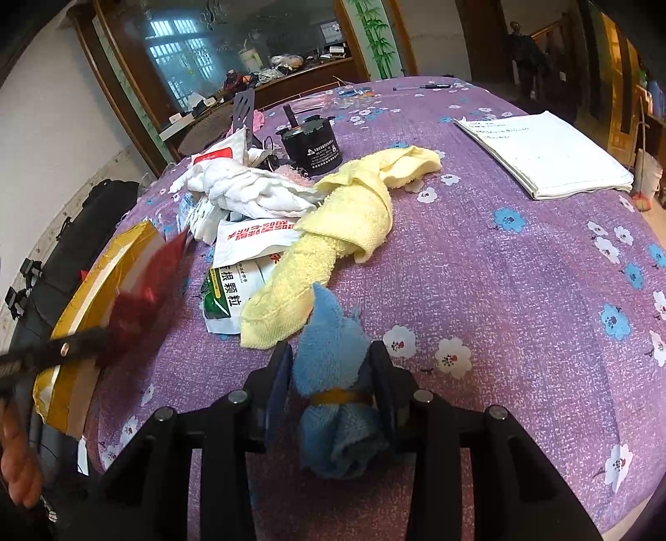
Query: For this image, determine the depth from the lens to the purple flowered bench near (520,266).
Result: 12.1cm
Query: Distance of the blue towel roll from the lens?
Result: 9.6cm
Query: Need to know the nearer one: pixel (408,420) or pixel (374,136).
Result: pixel (408,420)
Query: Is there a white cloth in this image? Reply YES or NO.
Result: YES
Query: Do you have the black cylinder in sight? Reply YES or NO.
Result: YES
